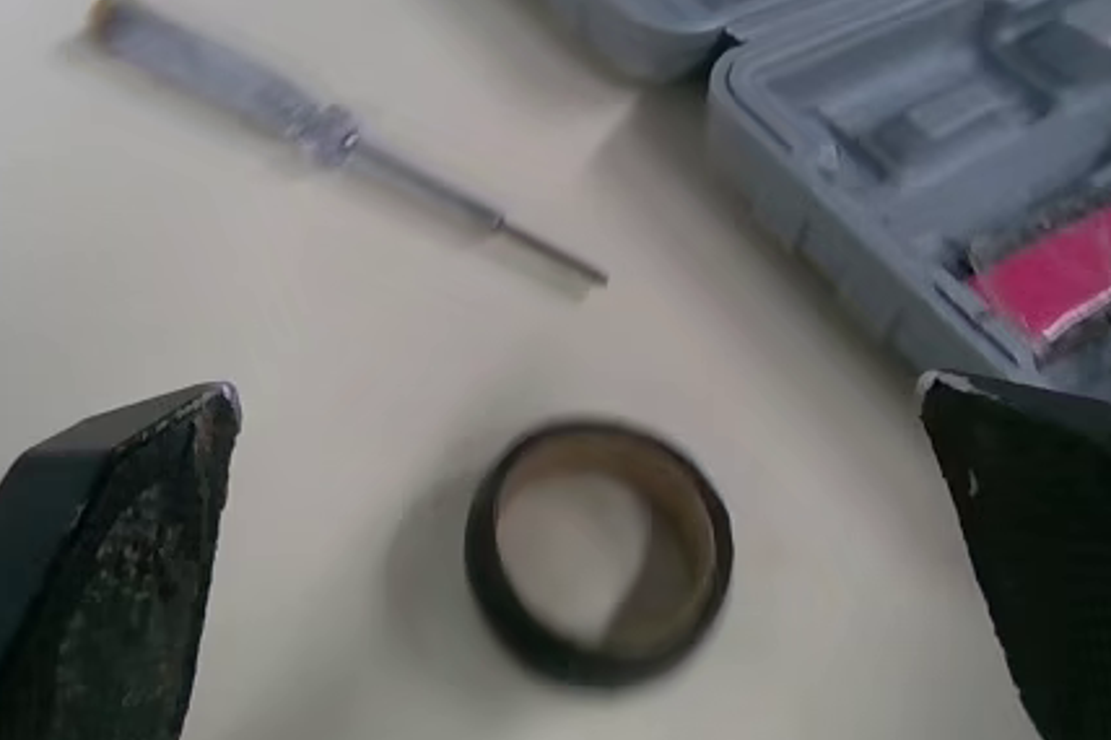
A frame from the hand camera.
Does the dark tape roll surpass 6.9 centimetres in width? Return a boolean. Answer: false
